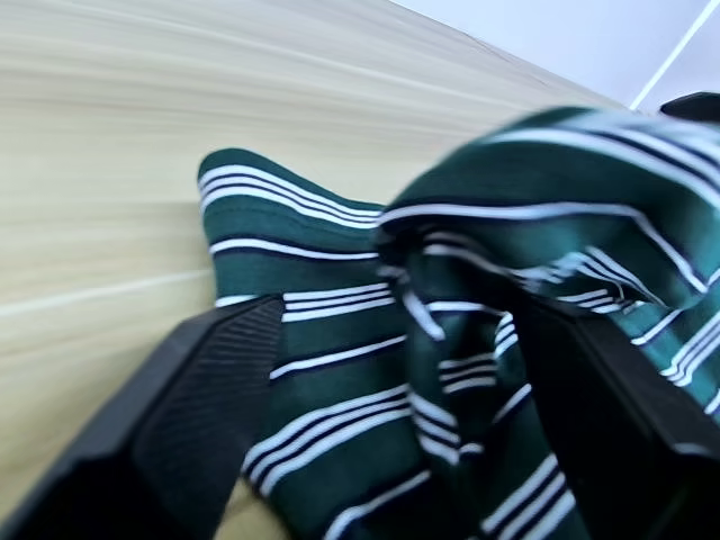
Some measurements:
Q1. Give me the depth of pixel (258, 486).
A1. About 83 mm from the camera.

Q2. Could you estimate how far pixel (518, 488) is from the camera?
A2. I'd estimate 92 mm.

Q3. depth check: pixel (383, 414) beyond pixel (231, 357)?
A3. yes

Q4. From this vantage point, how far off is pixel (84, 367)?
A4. The camera is 89 mm from pixel (84, 367).

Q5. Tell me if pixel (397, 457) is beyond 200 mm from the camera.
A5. no

